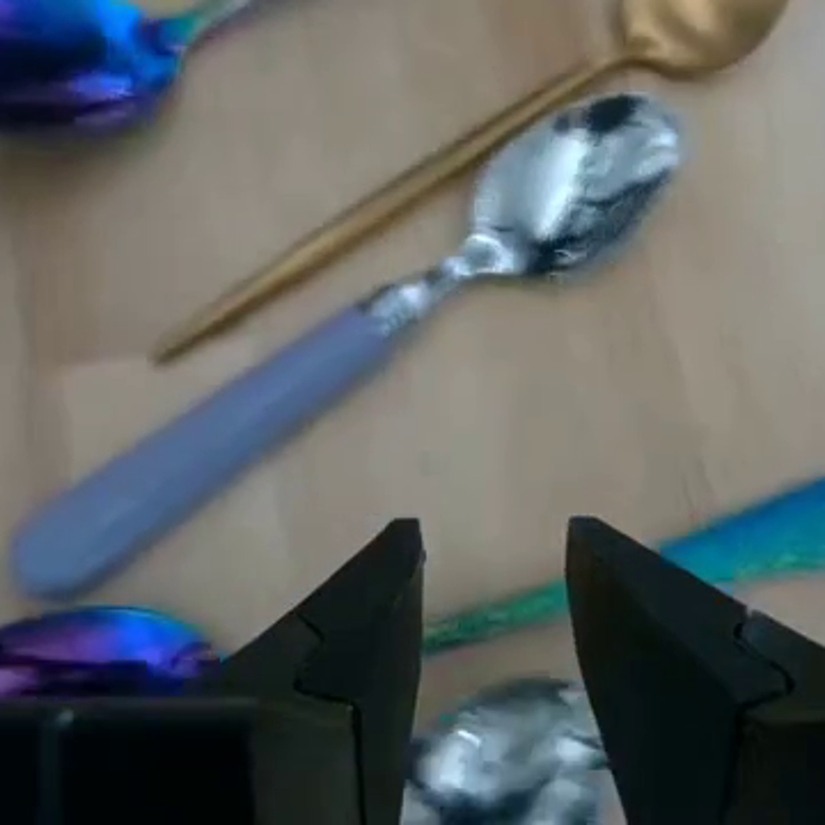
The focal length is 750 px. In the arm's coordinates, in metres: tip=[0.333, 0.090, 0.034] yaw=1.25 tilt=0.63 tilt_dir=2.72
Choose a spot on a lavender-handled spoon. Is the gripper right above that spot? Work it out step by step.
Lavender-handled spoon: at (349, 344)
Spot straight below the gripper: (468, 566)
Offset right in the image ≈ -0.027 m
Offset up in the image ≈ 0.046 m
Image right, in the arm's axes = (cos(yaw), sin(yaw)) = (cos(1.25), sin(1.25)) = (0.315, 0.949)
Image up, in the arm's axes = (-sin(yaw), cos(yaw)) = (-0.949, 0.315)
Move = offset right × image right + offset up × image up = -0.027 × (0.315, 0.949) + 0.046 × (-0.949, 0.315) = (-0.052, -0.011) m
New position = tip + move = (0.333, 0.090) + (-0.052, -0.011) = (0.281, 0.079) m
Length of the move = √((-0.052)² + (-0.011)²) = 0.053 m
Lined up (within 0.02 m)? 0.053 ≥ 0.02, so no
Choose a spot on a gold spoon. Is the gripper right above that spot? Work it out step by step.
Gold spoon: at (486, 150)
Spot straight below the gripper: (468, 566)
Offset right in the image ≈ 0.005 m
Offset up in the image ≈ 0.100 m
Image right, in the arm's axes = (cos(yaw), sin(yaw)) = (cos(1.25), sin(1.25)) = (0.315, 0.949)
Image up, in the arm's axes = (-sin(yaw), cos(yaw)) = (-0.949, 0.315)
Move = offset right × image right + offset up × image up = 0.005 × (0.315, 0.949) + 0.100 × (-0.949, 0.315) = (-0.093, 0.036) m
New position = tip + move = (0.333, 0.090) + (-0.093, 0.036) = (0.240, 0.126) m
Length of the move = √((-0.093)² + 0.036²) = 0.100 m
Lined up (within 0.02 m)? 0.100 ≥ 0.02, so no
